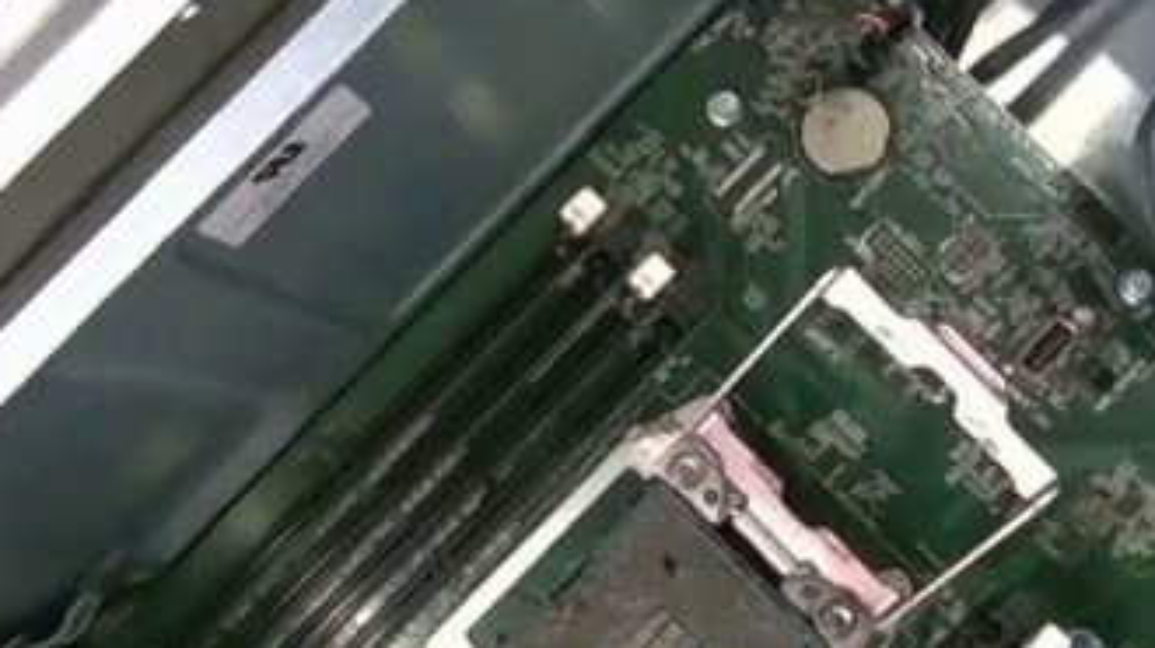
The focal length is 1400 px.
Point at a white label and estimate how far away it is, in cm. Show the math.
Location: (295, 176)
Edges: (214, 239), (357, 95)
Size in the image = √((357 - 214)² + (239 - 95)²) = 203 px
Actual size ≈ 3.0 cm
Depth = focal length · actual size / size in the image = 1400 · 3.0 / 203 = 20.7 cm
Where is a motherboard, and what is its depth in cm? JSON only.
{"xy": [817, 422], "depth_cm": 31.2}
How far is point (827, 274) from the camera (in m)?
0.312
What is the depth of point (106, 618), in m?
0.305
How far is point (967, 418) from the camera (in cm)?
30.5
